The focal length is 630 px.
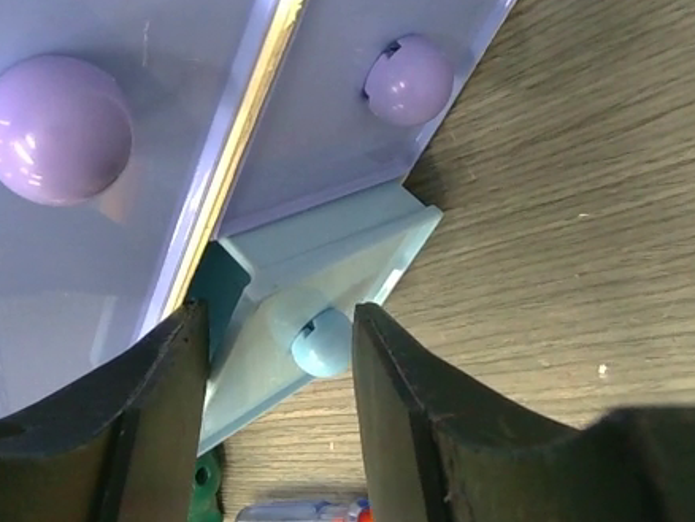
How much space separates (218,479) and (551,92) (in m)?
0.23

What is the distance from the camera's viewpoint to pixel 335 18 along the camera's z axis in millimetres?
107

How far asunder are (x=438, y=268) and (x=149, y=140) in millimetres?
111

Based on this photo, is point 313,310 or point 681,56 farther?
point 313,310

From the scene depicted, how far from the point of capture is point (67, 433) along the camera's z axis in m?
0.07

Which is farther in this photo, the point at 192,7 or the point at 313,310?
the point at 313,310

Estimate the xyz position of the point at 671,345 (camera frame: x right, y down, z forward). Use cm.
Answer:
(7.7, 2.0, 15.6)

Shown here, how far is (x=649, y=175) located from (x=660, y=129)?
0.035 feet

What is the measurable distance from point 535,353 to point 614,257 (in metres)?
0.04

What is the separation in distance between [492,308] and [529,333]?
0.01 meters

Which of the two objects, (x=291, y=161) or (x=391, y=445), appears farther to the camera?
(x=291, y=161)

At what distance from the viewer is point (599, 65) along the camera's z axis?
0.482ft

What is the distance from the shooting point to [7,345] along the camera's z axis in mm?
111

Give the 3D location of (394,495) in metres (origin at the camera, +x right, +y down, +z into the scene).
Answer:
(0.006, 0.030, 0.081)

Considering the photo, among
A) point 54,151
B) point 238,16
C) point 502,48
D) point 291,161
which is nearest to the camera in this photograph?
point 54,151

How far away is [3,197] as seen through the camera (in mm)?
88

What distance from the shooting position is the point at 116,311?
12.7 centimetres

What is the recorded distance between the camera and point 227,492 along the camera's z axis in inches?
11.86

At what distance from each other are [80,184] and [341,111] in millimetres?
68

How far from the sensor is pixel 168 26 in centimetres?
8.5

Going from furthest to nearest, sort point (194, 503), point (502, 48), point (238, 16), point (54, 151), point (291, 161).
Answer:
point (194, 503), point (502, 48), point (291, 161), point (238, 16), point (54, 151)

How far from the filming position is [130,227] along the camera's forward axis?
11.1cm

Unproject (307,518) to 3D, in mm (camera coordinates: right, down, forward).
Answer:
(-16, 100, 244)
